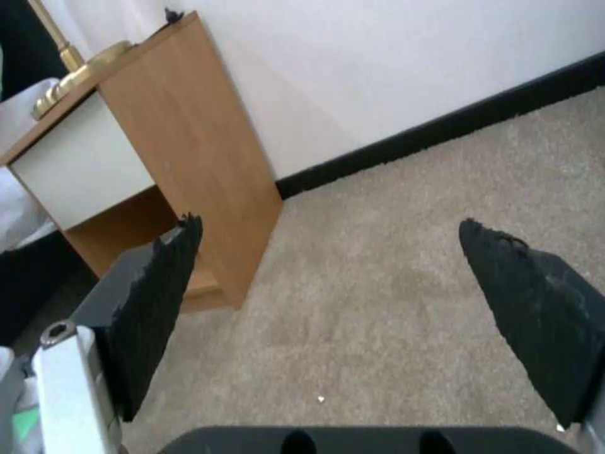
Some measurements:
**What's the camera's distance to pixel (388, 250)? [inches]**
23

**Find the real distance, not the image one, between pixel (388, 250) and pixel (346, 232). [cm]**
12

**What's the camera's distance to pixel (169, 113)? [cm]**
62

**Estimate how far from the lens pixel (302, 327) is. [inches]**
23

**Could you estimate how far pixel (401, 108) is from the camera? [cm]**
71

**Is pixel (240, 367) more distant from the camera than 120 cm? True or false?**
false

